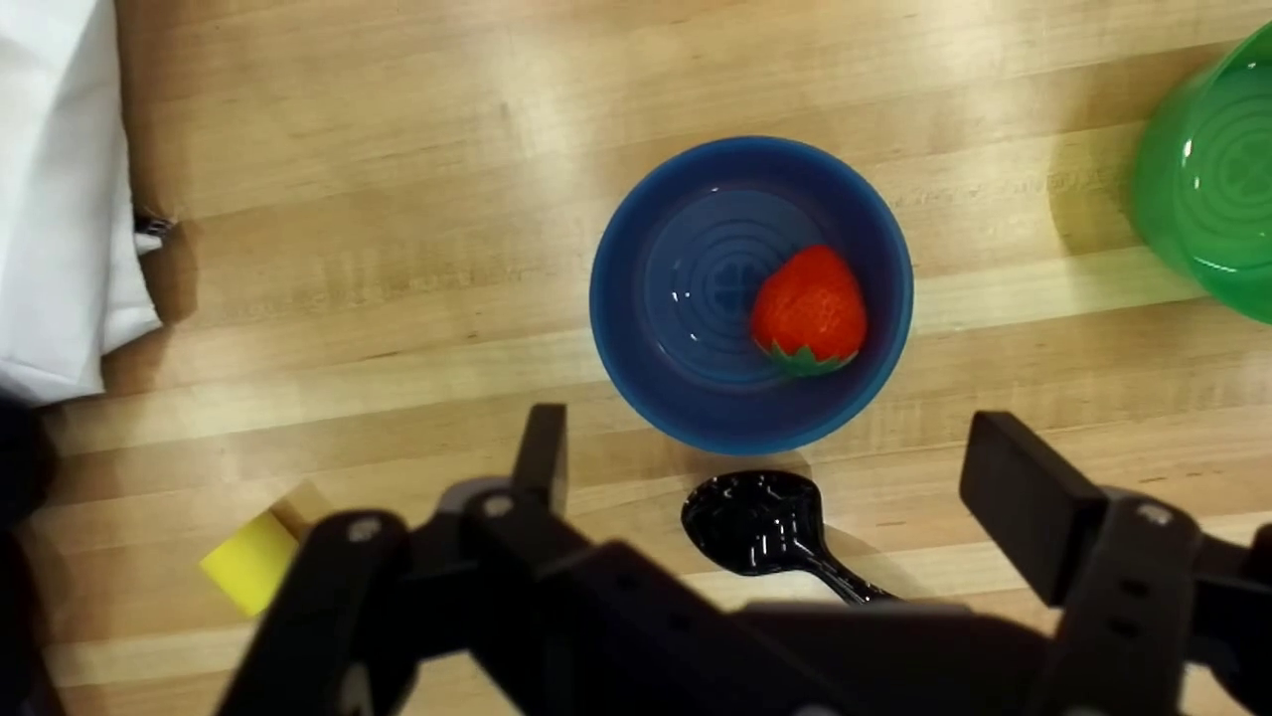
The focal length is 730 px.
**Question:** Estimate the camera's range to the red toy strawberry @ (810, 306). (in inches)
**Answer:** 10.7 inches

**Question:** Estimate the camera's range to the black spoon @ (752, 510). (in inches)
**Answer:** 12.8 inches

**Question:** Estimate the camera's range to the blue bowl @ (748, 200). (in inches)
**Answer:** 11.6 inches

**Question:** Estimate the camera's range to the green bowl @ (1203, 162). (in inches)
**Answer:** 11.9 inches

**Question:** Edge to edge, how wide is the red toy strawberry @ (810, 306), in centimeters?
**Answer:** 4.3 centimeters

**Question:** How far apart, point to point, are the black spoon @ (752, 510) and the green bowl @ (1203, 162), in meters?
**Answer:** 0.238 meters

